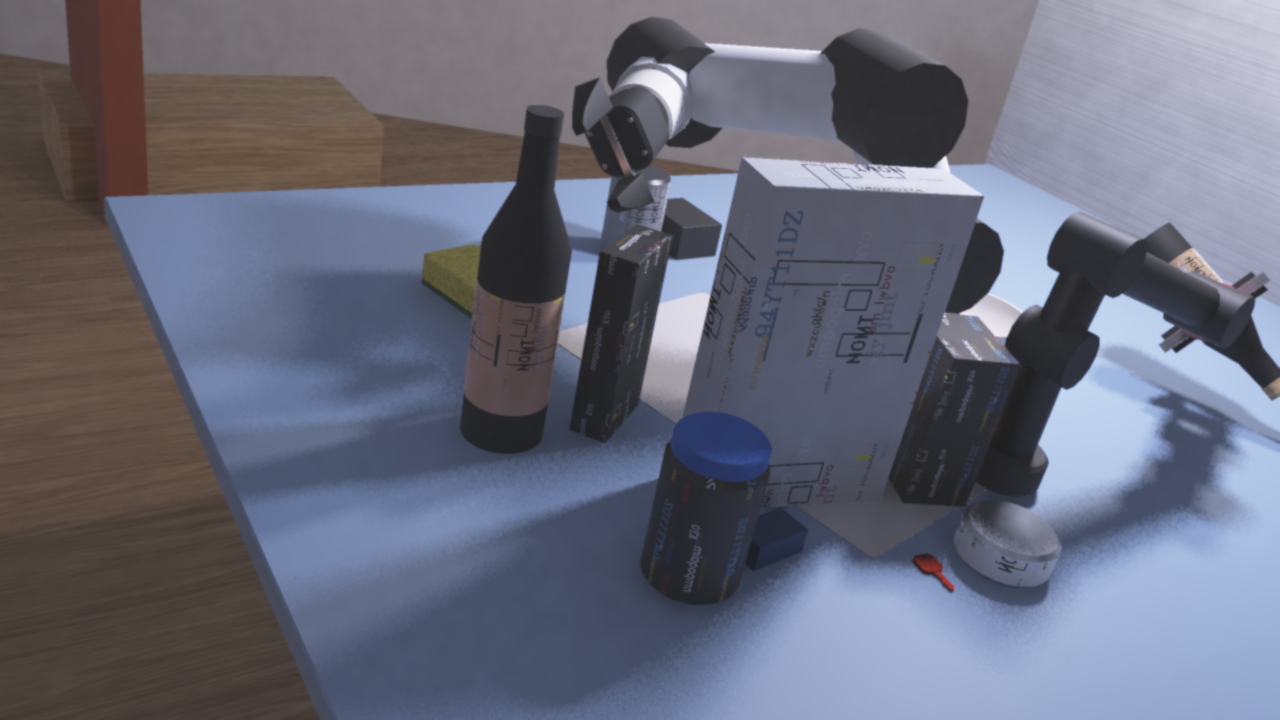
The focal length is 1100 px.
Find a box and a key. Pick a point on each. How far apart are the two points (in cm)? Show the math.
Box: pixel (953, 414), depth ≈ 97.6 cm
Key: pixel (932, 567), depth ≈ 93.7 cm
Difference in the image plane ≈ 13.1 cm
Depth difference = 97.6 - 93.7 = 3.9 cm
Total distance = √(difference in the image plane² + depth difference²) = √(13.1² + 3.9²) = 13.7 cm
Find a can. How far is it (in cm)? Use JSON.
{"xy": [1007, 544], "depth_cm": 93.0}
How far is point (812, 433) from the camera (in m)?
0.946
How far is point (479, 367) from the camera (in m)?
0.947
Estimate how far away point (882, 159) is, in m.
1.024
